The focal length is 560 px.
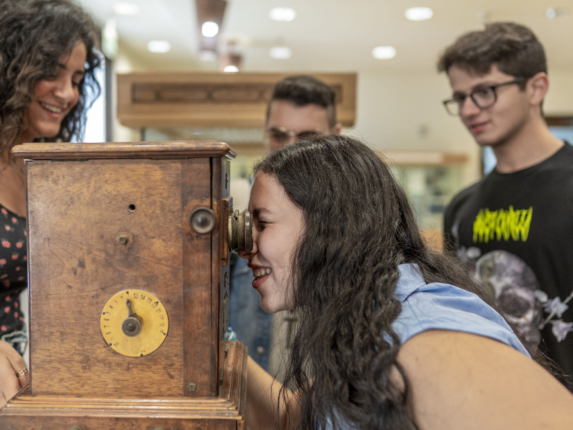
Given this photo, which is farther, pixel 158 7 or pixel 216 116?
pixel 158 7

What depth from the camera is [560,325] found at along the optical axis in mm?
1585

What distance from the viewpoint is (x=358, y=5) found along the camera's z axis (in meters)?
4.35

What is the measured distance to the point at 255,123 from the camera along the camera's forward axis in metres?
2.33

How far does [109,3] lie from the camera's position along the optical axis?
420 cm

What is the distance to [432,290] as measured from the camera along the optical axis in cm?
85

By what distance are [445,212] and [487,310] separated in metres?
1.38

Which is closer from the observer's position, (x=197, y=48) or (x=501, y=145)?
(x=501, y=145)

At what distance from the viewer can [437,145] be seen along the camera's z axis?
7430 mm

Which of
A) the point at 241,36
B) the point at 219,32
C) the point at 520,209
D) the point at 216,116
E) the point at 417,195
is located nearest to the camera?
the point at 520,209

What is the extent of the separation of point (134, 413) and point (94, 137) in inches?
166

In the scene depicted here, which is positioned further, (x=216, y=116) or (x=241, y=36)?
(x=241, y=36)

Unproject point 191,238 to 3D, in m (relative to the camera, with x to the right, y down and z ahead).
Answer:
(-0.14, 0.03, 0.82)

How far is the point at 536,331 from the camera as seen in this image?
161cm

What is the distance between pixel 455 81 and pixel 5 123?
133cm

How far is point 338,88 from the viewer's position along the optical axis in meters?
2.29

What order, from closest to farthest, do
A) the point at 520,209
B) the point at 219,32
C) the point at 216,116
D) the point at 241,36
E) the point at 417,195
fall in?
1. the point at 520,209
2. the point at 216,116
3. the point at 219,32
4. the point at 241,36
5. the point at 417,195

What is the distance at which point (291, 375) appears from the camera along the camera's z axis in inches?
40.7

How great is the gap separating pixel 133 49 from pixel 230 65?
5.83 feet

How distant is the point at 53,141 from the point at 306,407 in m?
0.96

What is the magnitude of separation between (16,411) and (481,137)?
1505 millimetres

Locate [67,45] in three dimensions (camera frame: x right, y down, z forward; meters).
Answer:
(-0.49, -0.38, 1.21)

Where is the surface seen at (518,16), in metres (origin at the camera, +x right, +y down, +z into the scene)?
(1.89, -1.63, 4.76)
